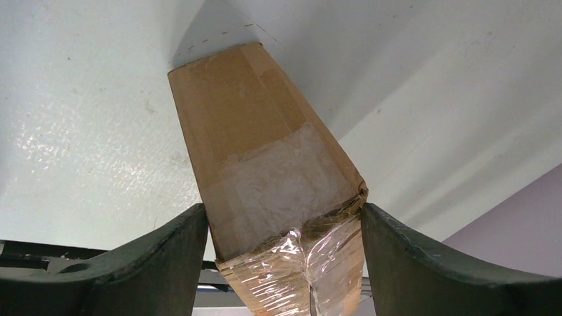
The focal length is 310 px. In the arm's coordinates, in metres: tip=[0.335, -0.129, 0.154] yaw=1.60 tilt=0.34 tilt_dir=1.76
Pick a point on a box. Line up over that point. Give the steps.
Box: pixel (282, 185)
Where the gripper would land: (284, 208)
Gap right in the picture ~ 0.000 m
Gap up in the picture ~ 0.015 m
Picture right, in the arm's axes = (cos(yaw), sin(yaw)) = (cos(1.60), sin(1.60)) = (-0.029, 1.000)
Picture up, in the arm's axes = (-sin(yaw), cos(yaw)) = (-1.000, -0.029)
Move = gap right * picture right + gap up * picture up = 0.000 * (-0.029, 1.000) + 0.015 * (-1.000, -0.029) = (-0.015, 0.000) m
Target = tip + move = (0.335, -0.129) + (-0.015, 0.000) = (0.320, -0.129) m
Distance to move = sqrt((-0.015)**2 + 0.000**2) = 0.015 m
Lined up to begin with (within 0.02 m)? 0.015 < 0.02, so yes
